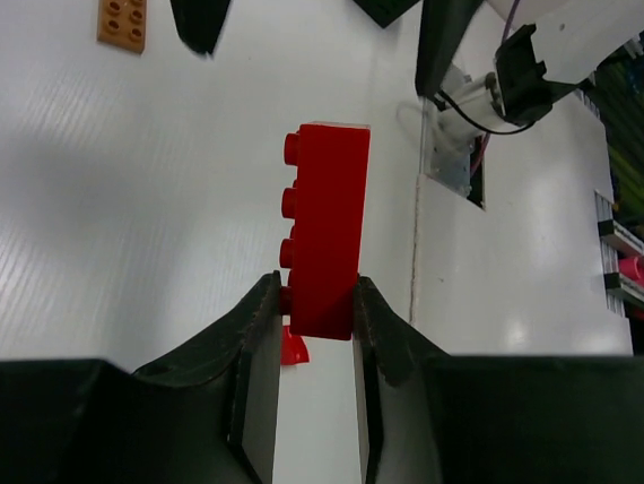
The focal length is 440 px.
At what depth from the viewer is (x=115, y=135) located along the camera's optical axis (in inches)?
12.62

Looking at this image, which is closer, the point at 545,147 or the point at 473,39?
the point at 473,39

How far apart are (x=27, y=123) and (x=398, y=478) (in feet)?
1.052

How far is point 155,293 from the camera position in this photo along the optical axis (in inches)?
12.40

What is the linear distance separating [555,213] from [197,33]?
0.731 metres

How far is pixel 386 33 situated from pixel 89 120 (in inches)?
15.16

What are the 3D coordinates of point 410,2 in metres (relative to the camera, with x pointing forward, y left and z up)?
(0.511, -0.105, 0.283)

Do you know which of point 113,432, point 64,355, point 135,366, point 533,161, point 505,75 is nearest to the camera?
point 113,432

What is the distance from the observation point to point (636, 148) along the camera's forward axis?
11.118 ft

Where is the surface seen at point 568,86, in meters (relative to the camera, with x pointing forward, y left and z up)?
(0.440, -0.255, 0.160)

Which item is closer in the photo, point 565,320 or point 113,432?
point 113,432

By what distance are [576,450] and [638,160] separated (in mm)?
4214

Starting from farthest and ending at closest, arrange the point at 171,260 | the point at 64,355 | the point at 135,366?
1. the point at 171,260
2. the point at 135,366
3. the point at 64,355

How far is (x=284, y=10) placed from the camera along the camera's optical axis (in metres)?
0.449

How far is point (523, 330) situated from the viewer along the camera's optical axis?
59.3cm

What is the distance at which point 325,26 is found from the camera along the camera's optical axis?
0.483 m

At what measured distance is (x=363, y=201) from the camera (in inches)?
4.95

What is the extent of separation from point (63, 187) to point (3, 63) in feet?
0.282

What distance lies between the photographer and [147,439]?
0.050 m

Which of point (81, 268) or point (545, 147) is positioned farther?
point (545, 147)

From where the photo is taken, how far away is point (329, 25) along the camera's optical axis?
486 millimetres

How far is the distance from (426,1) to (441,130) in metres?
0.475

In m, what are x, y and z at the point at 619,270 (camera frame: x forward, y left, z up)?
(0.848, -0.589, -0.057)
